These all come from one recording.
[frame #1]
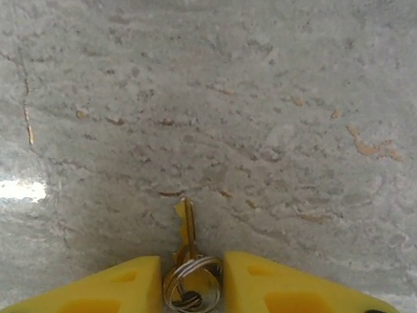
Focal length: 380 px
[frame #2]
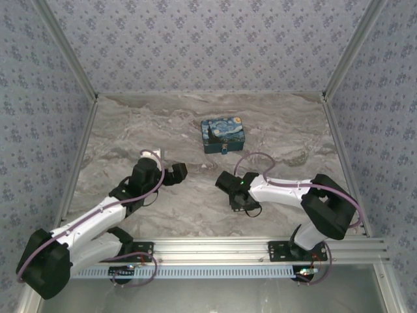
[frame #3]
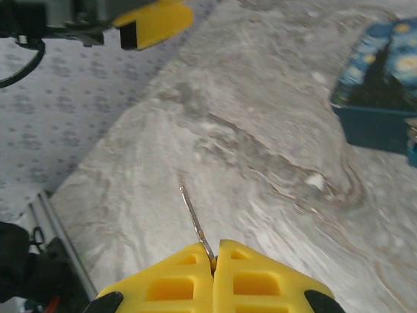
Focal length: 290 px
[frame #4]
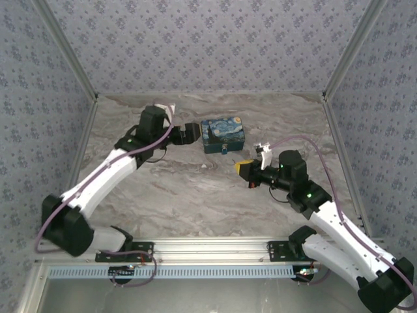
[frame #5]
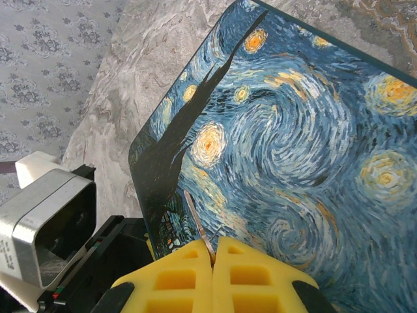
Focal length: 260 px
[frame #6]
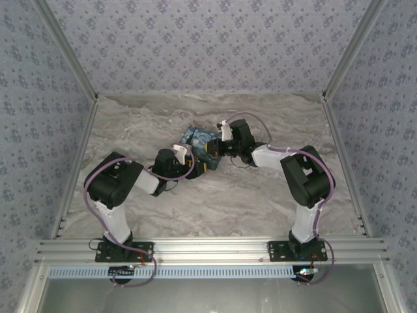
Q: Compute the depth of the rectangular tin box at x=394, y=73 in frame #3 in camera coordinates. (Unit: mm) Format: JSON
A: {"result_mm": 280}
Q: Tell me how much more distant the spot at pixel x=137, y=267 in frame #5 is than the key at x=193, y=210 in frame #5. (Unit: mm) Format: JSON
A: {"result_mm": 62}
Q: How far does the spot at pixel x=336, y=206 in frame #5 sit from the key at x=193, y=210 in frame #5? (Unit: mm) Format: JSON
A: {"result_mm": 62}
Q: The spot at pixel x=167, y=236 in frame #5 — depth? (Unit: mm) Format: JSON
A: {"result_mm": 135}
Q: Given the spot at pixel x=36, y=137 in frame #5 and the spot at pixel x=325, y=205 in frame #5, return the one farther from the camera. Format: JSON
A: {"result": "spot at pixel x=36, y=137 in frame #5"}
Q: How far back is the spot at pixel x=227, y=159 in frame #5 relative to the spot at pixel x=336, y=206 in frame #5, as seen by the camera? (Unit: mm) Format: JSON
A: {"result_mm": 33}
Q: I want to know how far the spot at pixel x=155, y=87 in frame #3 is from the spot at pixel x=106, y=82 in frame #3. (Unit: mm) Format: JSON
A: {"result_mm": 138}
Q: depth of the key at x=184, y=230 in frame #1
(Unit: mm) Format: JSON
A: {"result_mm": 92}
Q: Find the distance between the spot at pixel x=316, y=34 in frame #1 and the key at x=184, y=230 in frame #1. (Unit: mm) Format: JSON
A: {"result_mm": 53}
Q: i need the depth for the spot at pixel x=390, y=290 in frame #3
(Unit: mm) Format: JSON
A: {"result_mm": 252}
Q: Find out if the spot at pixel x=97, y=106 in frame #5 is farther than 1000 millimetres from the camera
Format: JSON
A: {"result": false}
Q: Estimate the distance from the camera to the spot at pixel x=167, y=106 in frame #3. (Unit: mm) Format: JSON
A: {"result_mm": 629}
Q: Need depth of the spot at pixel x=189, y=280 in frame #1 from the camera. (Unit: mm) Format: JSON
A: {"result_mm": 95}
